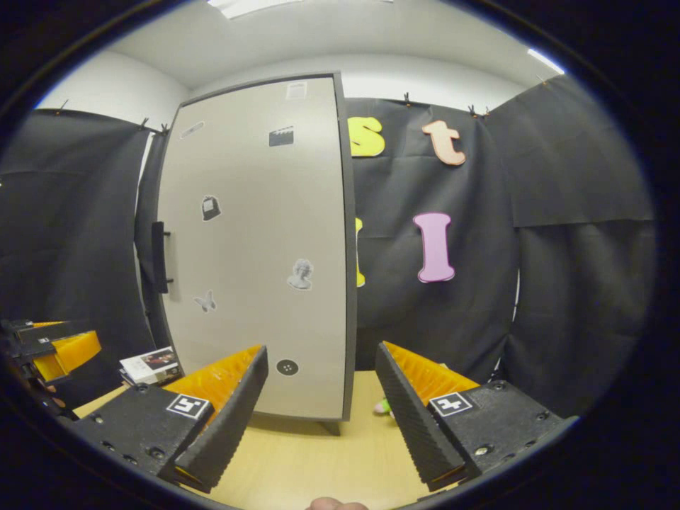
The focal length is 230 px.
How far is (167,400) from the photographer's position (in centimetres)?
5.3

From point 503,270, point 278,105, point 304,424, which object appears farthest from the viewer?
point 503,270

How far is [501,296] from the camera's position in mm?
764

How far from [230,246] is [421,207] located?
0.739 m

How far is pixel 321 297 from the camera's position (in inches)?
12.54

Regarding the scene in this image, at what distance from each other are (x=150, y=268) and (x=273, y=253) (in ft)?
3.396

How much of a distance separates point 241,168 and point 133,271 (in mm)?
1062

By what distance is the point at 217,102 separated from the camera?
12.46 inches

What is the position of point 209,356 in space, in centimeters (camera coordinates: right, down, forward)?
(-24.5, 22.2, 34.0)

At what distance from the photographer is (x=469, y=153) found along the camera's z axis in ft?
2.693

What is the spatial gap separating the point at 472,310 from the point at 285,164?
87.7 cm

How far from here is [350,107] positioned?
0.853 metres

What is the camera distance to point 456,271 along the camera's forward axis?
0.799m

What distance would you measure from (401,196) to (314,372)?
0.762m

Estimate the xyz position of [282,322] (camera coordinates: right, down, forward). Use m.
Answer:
(-0.086, 0.117, 0.324)

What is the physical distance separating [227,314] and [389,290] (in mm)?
601

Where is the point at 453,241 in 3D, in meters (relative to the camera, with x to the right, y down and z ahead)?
(0.448, -0.060, 0.810)

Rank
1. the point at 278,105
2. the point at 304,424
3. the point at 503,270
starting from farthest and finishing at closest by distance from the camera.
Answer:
the point at 503,270 → the point at 304,424 → the point at 278,105

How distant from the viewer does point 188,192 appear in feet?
1.074

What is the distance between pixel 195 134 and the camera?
32.4 cm

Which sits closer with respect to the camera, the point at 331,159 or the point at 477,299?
the point at 331,159

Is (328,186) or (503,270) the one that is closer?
(328,186)
